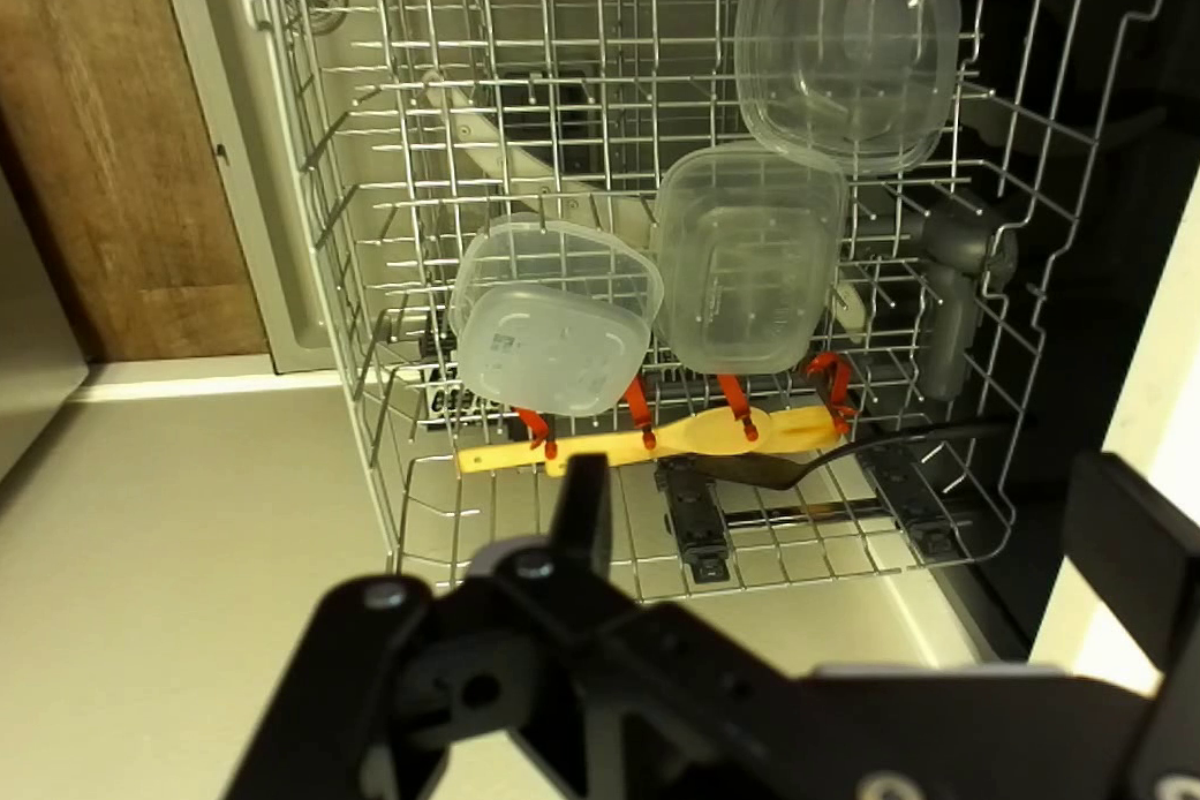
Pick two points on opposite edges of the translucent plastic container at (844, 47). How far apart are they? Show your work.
Real size ≈ 15.6 cm
Edges: (738, 80), (955, 80)
Apparent size = 955 − 738 = 217 px
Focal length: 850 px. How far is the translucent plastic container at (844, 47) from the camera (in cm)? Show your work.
Distance = focal length × real size / apparent size = 850 × 15.6 / 217 = 61.1 cm
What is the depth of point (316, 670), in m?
0.094
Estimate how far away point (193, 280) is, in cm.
118.4
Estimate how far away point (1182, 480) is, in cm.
43.6
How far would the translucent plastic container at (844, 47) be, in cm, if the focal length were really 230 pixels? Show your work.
Distance = focal length × real size / apparent size = 230 × 15.6 / 217 = 16.5 cm
